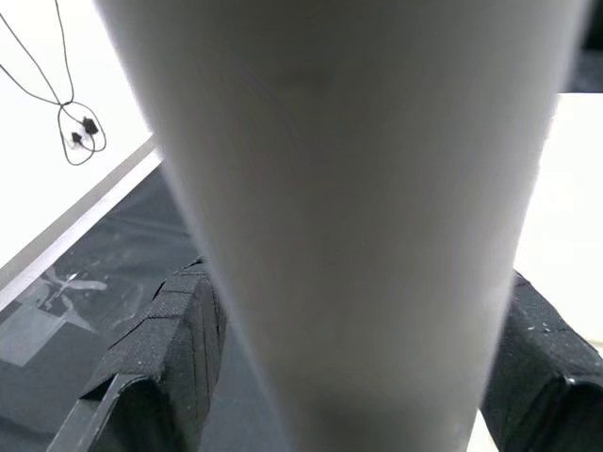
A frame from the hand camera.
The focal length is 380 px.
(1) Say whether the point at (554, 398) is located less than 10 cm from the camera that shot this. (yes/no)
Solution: yes
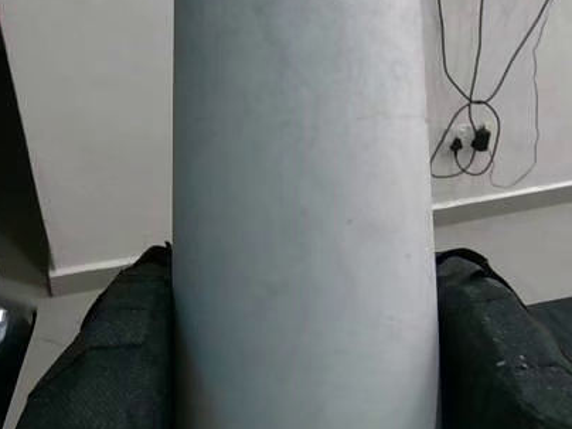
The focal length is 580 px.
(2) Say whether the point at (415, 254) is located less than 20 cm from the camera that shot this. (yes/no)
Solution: yes
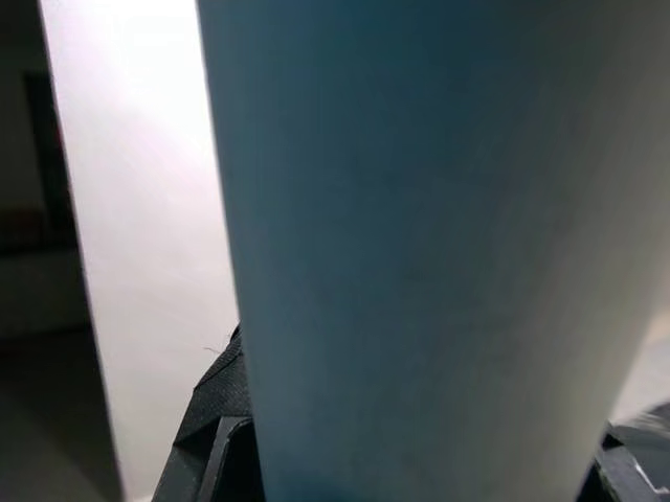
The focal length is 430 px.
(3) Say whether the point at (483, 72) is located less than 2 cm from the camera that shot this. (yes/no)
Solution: no
